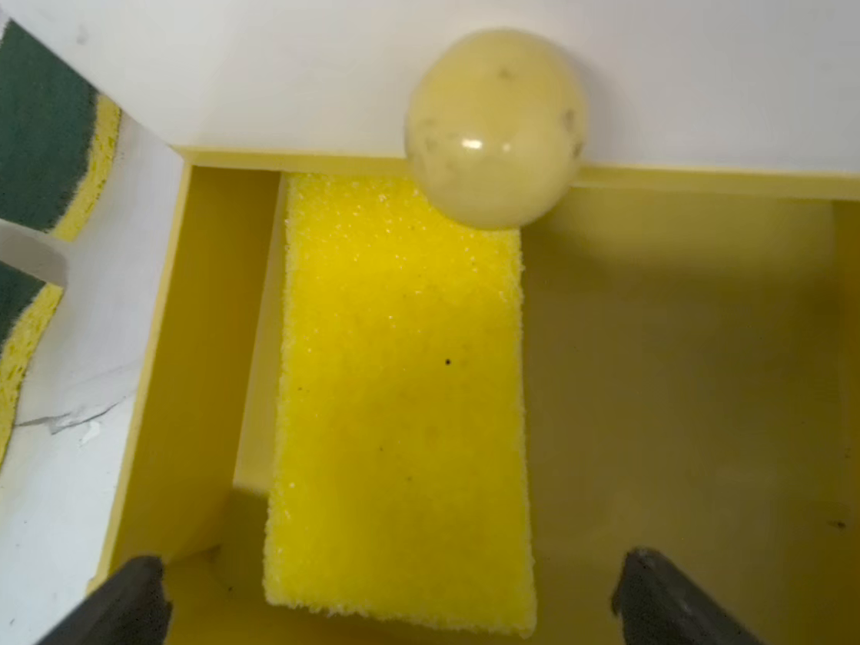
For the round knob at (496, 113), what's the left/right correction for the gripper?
1.5 centimeters to the right.
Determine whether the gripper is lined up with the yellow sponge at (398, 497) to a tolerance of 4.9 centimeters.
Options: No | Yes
Yes
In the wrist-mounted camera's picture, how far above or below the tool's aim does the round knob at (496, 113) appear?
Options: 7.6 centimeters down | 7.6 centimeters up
7.6 centimeters up
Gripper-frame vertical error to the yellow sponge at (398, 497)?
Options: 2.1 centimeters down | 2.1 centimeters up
2.1 centimeters down
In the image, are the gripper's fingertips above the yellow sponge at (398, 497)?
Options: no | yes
no
